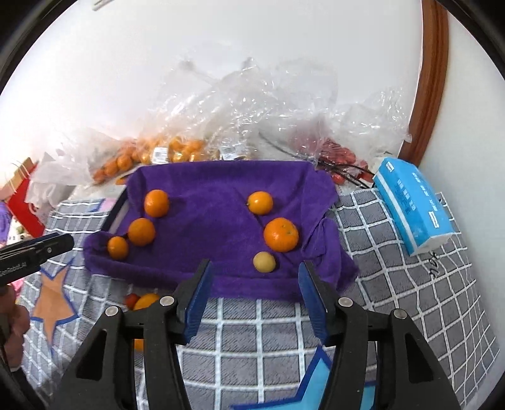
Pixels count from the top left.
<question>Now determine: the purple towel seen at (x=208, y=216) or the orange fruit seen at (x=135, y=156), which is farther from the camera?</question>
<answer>orange fruit</answer>
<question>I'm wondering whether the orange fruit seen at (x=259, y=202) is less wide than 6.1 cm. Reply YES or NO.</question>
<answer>YES</answer>
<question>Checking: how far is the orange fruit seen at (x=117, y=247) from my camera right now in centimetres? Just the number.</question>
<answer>21.6</answer>
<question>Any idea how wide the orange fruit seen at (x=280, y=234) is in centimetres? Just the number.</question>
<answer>4.0</answer>
